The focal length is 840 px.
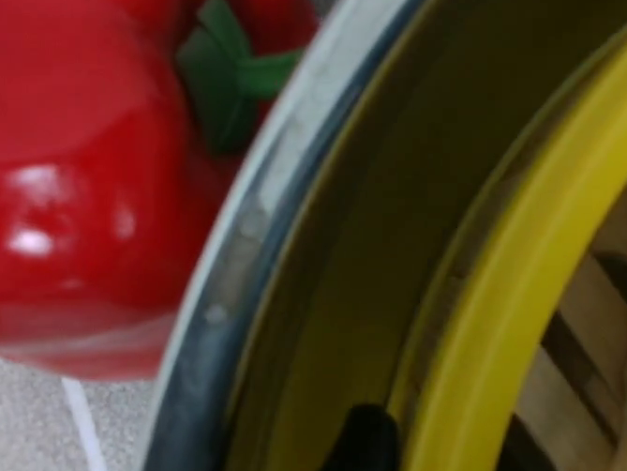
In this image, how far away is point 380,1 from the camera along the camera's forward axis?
81mm

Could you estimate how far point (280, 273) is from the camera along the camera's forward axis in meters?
0.084

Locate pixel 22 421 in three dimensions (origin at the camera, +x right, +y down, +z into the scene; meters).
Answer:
(-0.061, 0.039, 0.186)

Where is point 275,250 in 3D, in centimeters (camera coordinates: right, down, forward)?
(-0.4, 0.1, 8.3)

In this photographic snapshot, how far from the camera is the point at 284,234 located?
0.083 metres

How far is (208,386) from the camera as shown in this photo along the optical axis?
0.268 feet

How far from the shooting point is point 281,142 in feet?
0.265

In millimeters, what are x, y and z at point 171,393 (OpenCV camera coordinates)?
(-13, 15, 81)

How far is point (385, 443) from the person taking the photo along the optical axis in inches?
3.97

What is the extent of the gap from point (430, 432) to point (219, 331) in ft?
0.073

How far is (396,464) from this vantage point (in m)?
0.096

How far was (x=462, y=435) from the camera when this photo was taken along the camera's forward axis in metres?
0.078

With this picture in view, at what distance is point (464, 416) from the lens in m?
0.078
